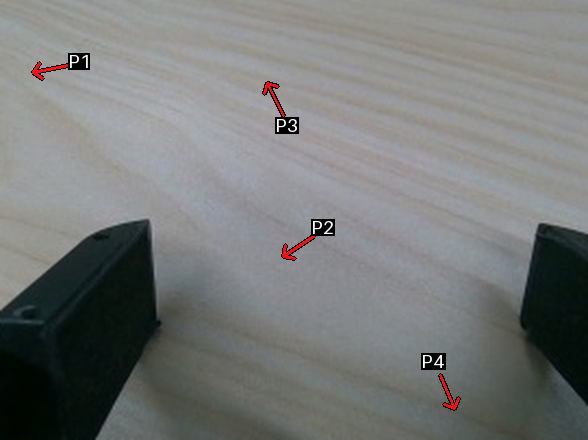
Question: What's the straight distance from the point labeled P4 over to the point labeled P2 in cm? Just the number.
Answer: 4.7

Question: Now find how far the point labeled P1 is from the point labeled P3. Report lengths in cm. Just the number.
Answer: 6.9

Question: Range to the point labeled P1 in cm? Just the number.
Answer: 13.6

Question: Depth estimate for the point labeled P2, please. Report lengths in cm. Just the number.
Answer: 10.9

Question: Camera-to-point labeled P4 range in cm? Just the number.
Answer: 9.4

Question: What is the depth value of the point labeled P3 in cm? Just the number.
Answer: 13.4

